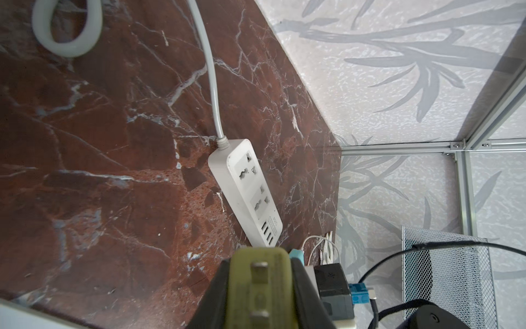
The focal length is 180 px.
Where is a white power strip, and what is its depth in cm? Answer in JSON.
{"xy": [233, 162], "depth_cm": 20.4}
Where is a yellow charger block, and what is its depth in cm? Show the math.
Pixel: (260, 294)
Opposite edges: (227, 288), (293, 288)
Apparent span = 293 - 227 = 66 px
True span ≈ 2.6 cm
Depth = focal length × true span / apparent span = 180 × 2.6 / 66 = 7.1 cm
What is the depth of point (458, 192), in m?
0.608
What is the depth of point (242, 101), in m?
0.261
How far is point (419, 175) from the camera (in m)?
0.679
